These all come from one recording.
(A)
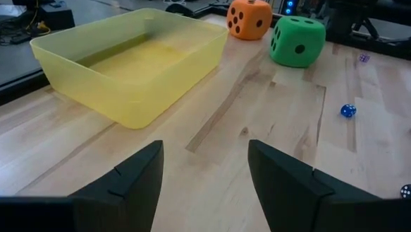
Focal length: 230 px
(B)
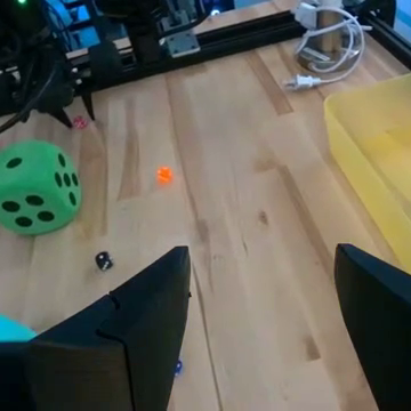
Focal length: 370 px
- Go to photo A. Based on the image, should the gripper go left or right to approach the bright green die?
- Right
